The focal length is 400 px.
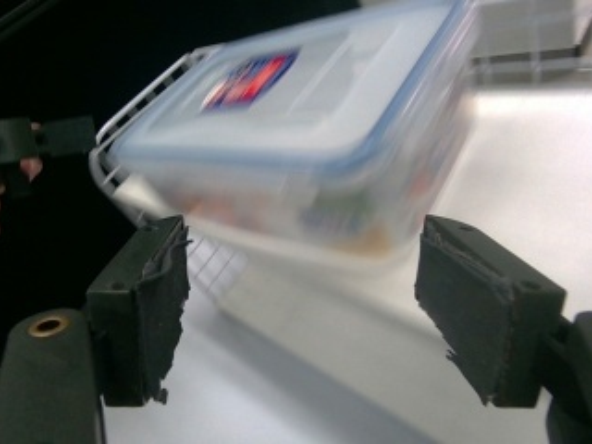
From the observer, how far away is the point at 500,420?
296 millimetres

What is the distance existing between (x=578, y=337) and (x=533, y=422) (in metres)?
0.278

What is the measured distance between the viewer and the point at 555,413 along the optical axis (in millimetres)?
71

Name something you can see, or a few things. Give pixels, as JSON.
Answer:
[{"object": "container", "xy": [313, 139]}]

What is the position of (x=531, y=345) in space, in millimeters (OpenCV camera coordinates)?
(41, 22, 73)

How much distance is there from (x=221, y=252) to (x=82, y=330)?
49.2 cm

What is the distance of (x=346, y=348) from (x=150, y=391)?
330 millimetres

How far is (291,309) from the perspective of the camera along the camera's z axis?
1.446 ft

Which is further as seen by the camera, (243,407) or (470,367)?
(243,407)

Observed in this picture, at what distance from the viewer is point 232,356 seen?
0.444m

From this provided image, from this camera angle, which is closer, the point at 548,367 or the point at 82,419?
the point at 82,419

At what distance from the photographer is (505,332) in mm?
73

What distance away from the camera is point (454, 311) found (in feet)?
0.288

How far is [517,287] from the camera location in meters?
0.071

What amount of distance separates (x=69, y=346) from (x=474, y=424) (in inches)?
12.62

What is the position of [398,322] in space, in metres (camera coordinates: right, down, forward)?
(0.094, 0.093, 0.378)

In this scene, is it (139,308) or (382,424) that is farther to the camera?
(382,424)

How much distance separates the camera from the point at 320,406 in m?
0.367
